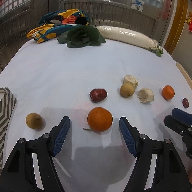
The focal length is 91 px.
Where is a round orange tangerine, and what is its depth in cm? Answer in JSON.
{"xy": [99, 121], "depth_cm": 10.0}
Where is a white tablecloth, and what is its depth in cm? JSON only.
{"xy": [66, 73], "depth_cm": 18.2}
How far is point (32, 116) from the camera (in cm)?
10.0
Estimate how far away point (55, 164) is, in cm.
8.5
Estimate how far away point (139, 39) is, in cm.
30.7
